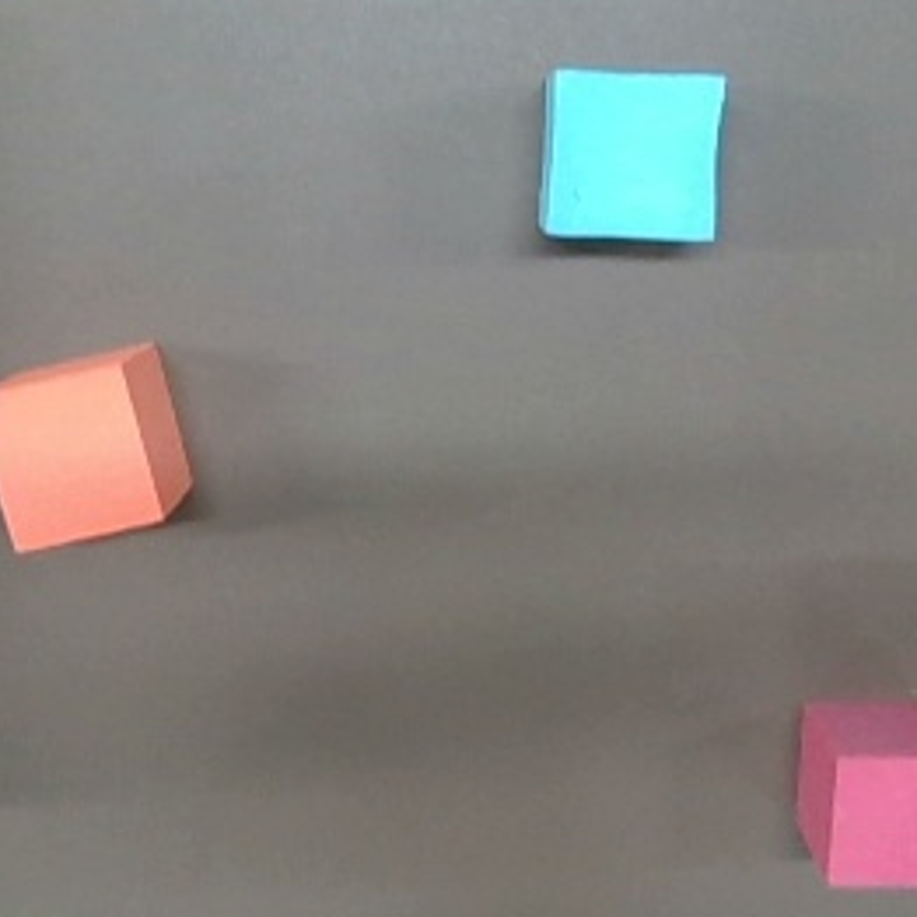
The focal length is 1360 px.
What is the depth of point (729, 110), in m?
0.541
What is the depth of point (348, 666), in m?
0.598
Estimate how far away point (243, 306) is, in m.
0.558
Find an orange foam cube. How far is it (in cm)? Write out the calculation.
Location: (82, 432)
Opposite edges: (62, 366), (104, 532)
Size in pixels = sqrt((104 - 62)**2 + (532 - 366)**2) = 171 px
Actual size ~ 6.5 cm
Depth = focal length * actual size / size in pixels = 1360 * 6.5 / 171 = 51.7 cm
